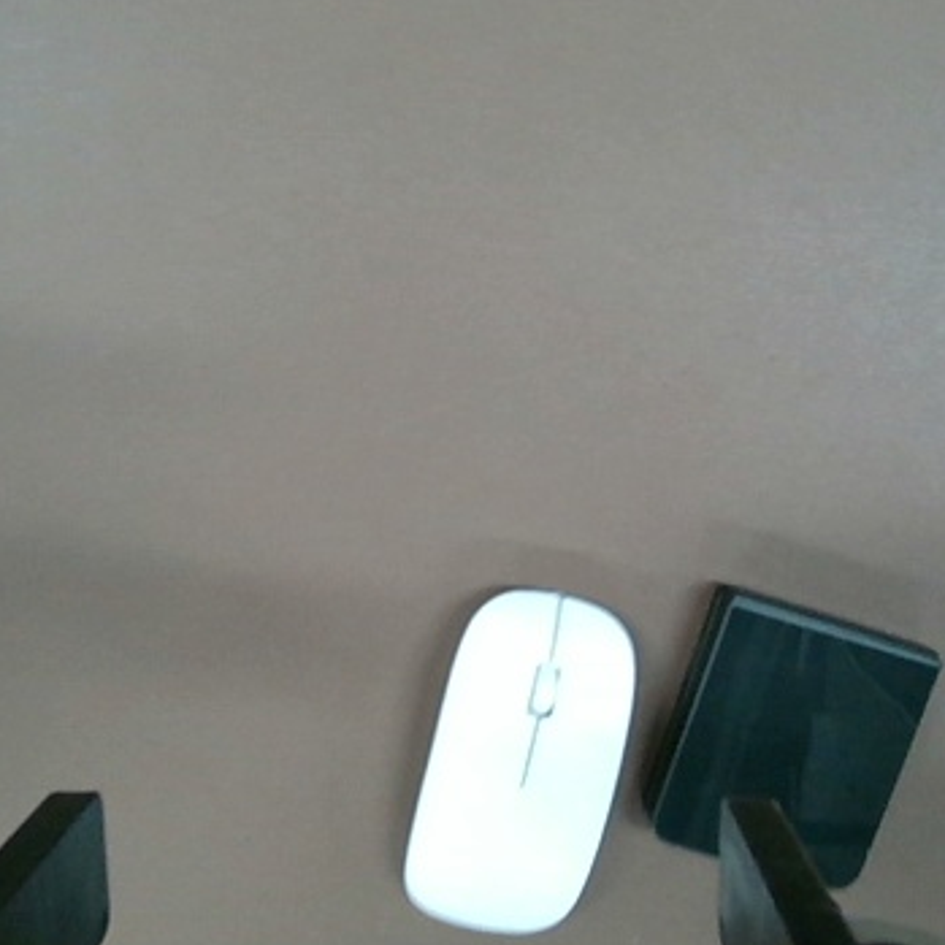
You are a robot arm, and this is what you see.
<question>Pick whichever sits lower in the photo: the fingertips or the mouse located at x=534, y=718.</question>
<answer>The fingertips are lower in the photo.</answer>
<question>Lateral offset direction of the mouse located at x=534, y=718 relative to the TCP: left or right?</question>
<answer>Right, no doubt.</answer>
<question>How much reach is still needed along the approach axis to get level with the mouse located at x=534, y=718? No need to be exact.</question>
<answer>15 centimetres.</answer>
